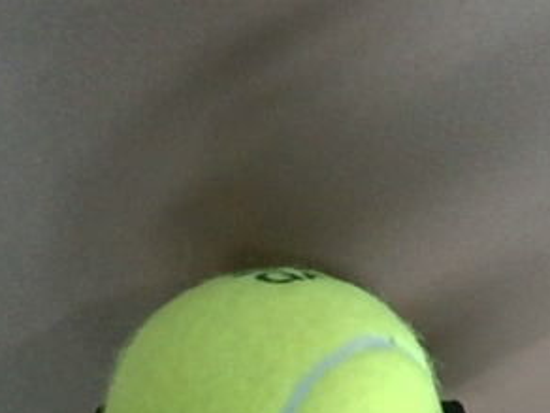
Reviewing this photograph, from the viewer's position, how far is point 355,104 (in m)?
0.146

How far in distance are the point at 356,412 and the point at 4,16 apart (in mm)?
94

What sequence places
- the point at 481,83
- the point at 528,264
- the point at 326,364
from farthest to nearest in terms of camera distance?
the point at 528,264, the point at 481,83, the point at 326,364

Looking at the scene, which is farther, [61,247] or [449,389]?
[449,389]

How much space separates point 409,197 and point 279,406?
0.057 meters

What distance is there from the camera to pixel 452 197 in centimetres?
15.6

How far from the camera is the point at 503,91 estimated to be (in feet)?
0.478

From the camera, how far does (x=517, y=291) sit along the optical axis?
0.168 m

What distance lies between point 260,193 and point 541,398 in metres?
0.093

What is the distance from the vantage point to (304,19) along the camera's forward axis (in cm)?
13.7

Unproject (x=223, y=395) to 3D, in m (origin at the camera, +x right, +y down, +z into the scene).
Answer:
(-0.008, 0.031, 0.122)

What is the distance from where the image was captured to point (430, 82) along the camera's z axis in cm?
14.4

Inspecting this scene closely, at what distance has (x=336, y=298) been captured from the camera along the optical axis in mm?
136

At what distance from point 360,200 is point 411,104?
2.4 centimetres

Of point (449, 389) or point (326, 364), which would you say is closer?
point (326, 364)

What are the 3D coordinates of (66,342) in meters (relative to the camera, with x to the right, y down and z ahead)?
(-0.046, 0.030, 0.168)

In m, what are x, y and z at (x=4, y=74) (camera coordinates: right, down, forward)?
(-0.051, -0.025, 0.140)

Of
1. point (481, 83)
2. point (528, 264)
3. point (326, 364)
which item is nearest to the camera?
point (326, 364)

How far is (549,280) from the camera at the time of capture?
167mm

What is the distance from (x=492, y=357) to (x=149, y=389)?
0.089 meters

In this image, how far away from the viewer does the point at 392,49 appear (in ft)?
0.462

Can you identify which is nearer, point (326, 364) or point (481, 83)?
point (326, 364)
